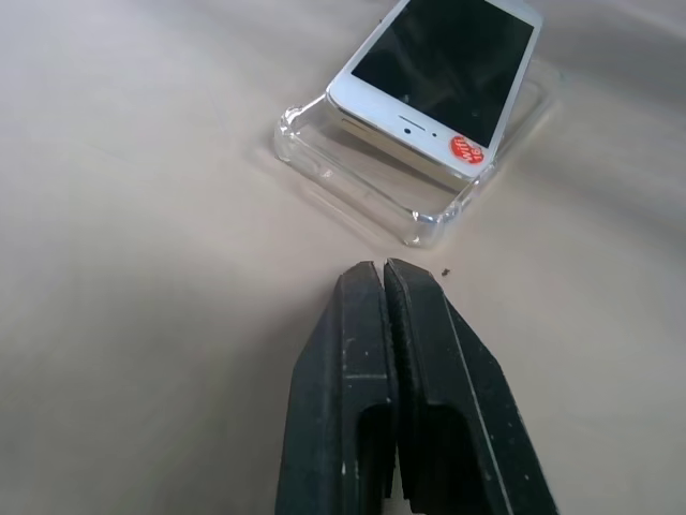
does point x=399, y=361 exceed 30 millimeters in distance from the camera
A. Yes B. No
A
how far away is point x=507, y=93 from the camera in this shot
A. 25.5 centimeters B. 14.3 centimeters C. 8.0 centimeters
B
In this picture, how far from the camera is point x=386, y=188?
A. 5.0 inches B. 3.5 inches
A
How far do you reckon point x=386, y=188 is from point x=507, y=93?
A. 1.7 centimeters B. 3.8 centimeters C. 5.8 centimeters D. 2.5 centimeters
C
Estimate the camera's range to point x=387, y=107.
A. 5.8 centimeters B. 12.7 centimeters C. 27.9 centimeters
B
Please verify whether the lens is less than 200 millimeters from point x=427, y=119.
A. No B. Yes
B
